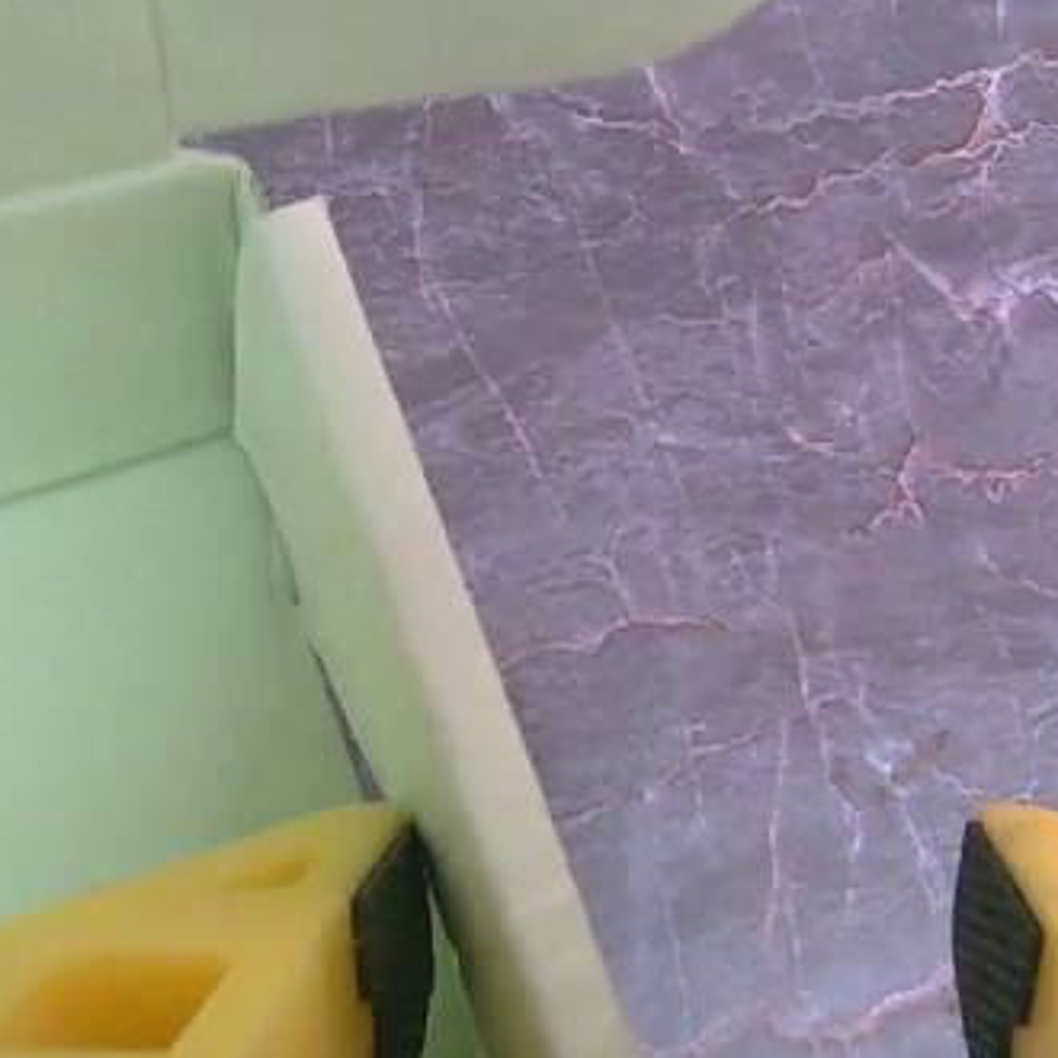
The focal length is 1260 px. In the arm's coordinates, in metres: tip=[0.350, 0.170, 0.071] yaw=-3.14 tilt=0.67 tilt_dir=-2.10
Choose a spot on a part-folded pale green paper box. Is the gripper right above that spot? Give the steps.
Part-folded pale green paper box: at (33, 463)
Spot straight below the gripper: (513, 742)
Offset right in the picture ≈ -0.049 m
Offset up in the picture ≈ 0.030 m
Picture right, in the arm's axes = (cos(yaw), sin(yaw)) = (cos(-3.14), sin(-3.14)) = (-1.000, -0.002)
Picture up, in the arm's axes = (-sin(yaw), cos(yaw)) = (0.002, -1.000)
Move = offset right × picture right + offset up × picture up = -0.049 × (-1.000, -0.002) + 0.030 × (0.002, -1.000) = (0.049, -0.030) m
Target = tip + move = (0.350, 0.170) + (0.049, -0.030) = (0.399, 0.140) m
Length of the move = √(0.049² + (-0.030)²) = 0.057 m
Lined up (within 0.02 m)? 0.057 ≥ 0.02, so no
